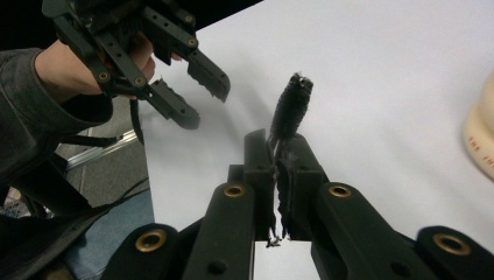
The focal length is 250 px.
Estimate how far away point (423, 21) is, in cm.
31.2
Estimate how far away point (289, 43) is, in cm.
36.6
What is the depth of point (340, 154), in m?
0.23
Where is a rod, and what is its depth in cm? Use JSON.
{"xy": [291, 105], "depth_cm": 8.6}
